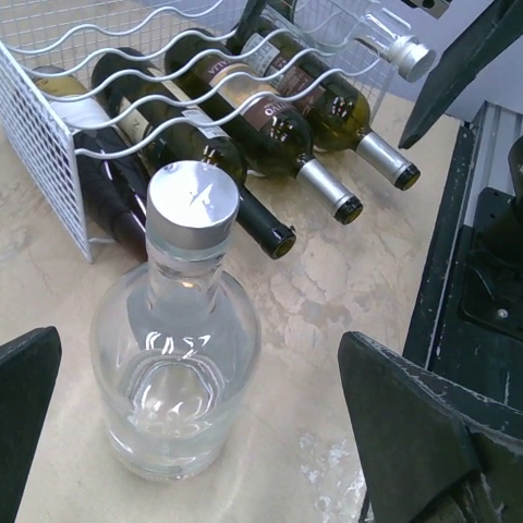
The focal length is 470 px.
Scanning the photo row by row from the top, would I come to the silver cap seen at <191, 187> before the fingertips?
yes

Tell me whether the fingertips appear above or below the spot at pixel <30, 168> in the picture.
below

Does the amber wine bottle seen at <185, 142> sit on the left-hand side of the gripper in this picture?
yes

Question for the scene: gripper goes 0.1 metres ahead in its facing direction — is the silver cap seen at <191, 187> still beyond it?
no

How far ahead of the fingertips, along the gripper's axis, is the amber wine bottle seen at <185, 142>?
approximately 29.5 centimetres

